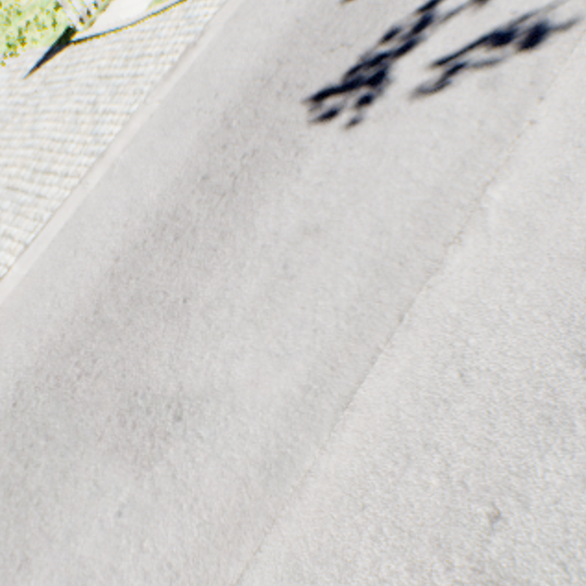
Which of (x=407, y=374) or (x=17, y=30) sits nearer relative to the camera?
(x=407, y=374)

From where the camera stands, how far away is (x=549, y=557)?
2.91m

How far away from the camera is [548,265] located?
3957 mm

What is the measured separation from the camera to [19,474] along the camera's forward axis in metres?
4.53

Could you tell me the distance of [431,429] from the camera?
353cm

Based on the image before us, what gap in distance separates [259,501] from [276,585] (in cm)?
53

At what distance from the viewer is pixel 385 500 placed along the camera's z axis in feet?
11.0

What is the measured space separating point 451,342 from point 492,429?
0.63m

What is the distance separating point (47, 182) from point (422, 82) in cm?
464

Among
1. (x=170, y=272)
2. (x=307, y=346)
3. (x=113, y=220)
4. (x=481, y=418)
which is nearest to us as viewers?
(x=481, y=418)

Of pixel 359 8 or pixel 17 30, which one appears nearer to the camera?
pixel 359 8

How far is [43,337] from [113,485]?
6.91ft

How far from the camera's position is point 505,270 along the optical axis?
404cm

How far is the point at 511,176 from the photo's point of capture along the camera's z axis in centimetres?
452

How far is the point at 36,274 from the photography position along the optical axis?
248 inches

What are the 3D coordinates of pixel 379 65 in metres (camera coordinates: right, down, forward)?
(0.71, -2.00, 5.96)

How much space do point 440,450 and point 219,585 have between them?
1520 mm

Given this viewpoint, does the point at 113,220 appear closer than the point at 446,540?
No

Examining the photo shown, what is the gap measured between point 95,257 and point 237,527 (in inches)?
139

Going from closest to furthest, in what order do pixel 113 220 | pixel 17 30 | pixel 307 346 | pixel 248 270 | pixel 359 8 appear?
pixel 307 346 → pixel 248 270 → pixel 113 220 → pixel 359 8 → pixel 17 30

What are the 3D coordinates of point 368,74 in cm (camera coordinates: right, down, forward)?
(61, -192, 595)

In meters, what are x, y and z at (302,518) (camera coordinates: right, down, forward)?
(0.05, 1.35, 3.45)

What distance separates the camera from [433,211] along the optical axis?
4589mm
